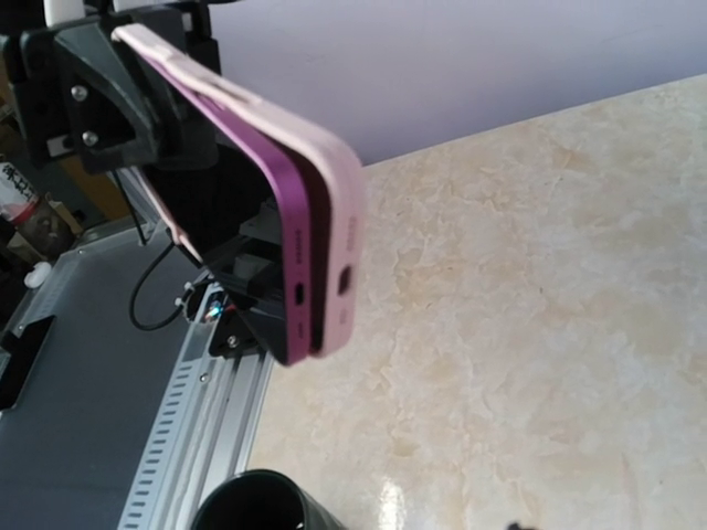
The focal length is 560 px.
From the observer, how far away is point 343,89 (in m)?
0.683

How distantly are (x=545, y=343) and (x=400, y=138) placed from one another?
0.389 metres

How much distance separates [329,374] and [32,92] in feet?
1.118

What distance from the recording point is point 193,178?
220 millimetres

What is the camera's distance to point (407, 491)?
15.05 inches

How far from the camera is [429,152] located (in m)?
0.663

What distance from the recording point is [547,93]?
64.4cm

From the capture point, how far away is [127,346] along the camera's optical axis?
0.657 meters

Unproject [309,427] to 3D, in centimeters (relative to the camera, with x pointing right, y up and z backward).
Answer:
(-3.2, -13.6, -46.0)

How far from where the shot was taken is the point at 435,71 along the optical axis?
647 mm

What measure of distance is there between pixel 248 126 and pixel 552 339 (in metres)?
0.340

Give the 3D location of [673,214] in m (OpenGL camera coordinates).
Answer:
(0.277, 0.043, -0.439)

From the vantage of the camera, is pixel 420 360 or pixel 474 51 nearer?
pixel 420 360

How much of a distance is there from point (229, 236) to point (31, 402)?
621 mm

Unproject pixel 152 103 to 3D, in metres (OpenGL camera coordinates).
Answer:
(-0.070, 0.059, -0.193)

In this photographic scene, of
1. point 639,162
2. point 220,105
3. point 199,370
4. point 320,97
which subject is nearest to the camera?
point 220,105

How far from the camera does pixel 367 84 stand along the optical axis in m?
0.673

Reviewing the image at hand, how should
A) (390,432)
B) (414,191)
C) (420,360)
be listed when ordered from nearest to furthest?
(390,432)
(420,360)
(414,191)

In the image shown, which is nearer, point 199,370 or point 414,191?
point 199,370

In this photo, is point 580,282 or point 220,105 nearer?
point 220,105

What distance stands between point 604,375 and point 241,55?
1.790 feet

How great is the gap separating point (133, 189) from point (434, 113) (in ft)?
1.489

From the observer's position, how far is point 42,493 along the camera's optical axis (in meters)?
0.540
